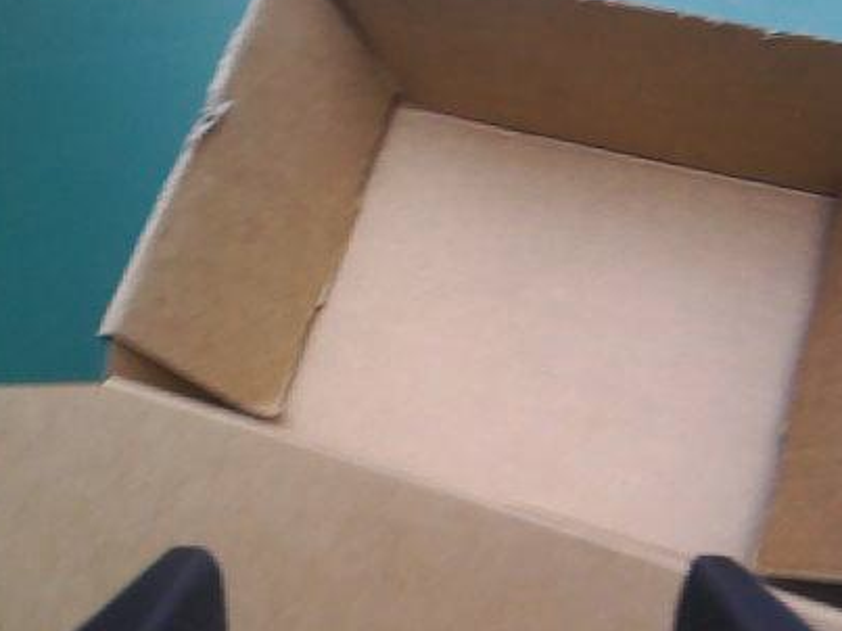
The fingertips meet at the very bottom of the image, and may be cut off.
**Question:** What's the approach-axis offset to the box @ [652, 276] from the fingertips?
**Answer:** 33.2 centimeters

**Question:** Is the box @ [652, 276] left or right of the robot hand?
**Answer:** Right

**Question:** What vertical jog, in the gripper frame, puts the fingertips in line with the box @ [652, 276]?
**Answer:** Down: 5.6 centimeters

